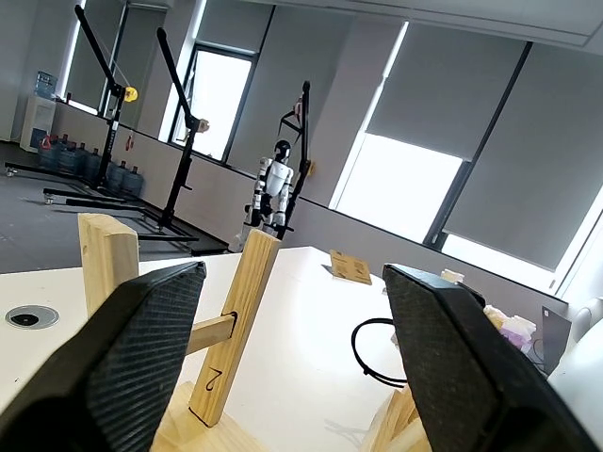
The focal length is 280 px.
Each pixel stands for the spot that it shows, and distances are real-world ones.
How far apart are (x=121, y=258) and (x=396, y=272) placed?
0.122m

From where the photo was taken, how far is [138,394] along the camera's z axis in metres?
0.061

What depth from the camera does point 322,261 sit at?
1.356 m

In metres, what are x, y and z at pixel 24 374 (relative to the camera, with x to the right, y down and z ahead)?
(-0.307, 0.141, 0.311)

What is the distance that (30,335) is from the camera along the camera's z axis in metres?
0.364

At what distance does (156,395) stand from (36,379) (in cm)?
2.9

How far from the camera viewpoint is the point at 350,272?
1236 millimetres

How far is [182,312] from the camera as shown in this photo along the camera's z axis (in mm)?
84

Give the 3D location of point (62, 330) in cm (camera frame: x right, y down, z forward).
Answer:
(-33.0, 11.5, 39.5)

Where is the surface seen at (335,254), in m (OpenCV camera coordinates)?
(0.153, 0.036, 1.264)

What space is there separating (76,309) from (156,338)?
49.2 cm

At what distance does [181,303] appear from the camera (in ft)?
0.272

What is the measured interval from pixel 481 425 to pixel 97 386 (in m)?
0.068

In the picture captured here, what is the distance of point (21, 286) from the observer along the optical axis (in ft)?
1.442

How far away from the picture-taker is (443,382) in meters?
0.064

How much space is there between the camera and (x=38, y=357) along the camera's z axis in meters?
0.339
